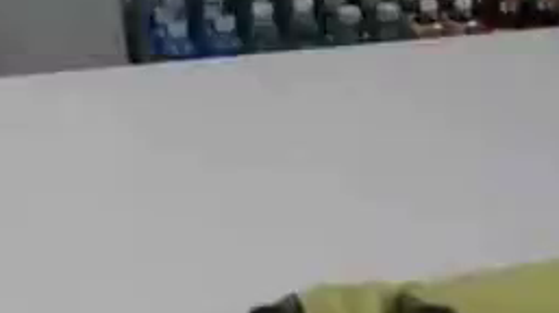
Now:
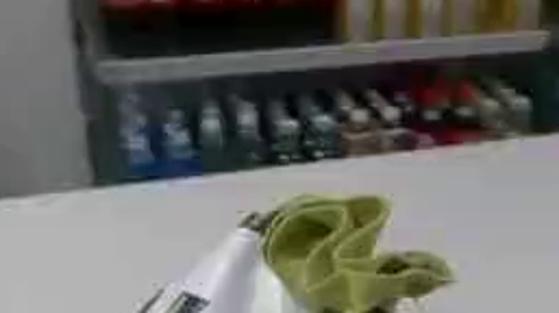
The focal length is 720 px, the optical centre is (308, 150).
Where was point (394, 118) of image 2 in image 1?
[466, 8]
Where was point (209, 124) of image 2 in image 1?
[259, 9]
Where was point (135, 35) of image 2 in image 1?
out of view
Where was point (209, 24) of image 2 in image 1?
out of view
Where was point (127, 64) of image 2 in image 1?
out of view
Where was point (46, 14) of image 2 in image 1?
out of view
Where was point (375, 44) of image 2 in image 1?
out of view
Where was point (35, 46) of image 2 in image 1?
out of view
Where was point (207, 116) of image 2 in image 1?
out of view
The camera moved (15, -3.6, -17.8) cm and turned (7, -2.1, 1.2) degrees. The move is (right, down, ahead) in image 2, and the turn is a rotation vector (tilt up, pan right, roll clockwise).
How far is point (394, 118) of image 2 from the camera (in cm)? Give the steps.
In image 1: (466, 8)
Lens distortion: small
With the camera's turn undone = (466, 8) rotated by (-7, 2.1, -1.2) degrees = (489, 93)
Parallax in x = 489 - 394 = 95 px
Pixels from centre = 489 - 308 = 181 px
Depth = (focal length * move right - pixels from centre * move ahead) / parallax = (720 * 15 - 181 * (-17.8)) / 95 = (10800 - (-3221.8)) / 95 = 14021.8 / 95 = 147.6 cm
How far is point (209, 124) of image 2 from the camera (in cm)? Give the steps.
In image 1: (259, 9)
Lens distortion: small
With the camera's turn undone = (259, 9) rotated by (-7, 2.1, -1.2) degrees = (284, 100)
Parallax in x = 284 - 209 = 75 px
Pixels from centre = 284 - 308 = -24 px
Depth = (focal length * move right - pixels from centre * move ahead) / parallax = (720 * 15 - (-24) * (-17.8)) / 75 = (10800 - 427.2) / 75 = 10372.8 / 75 = 138.3 cm
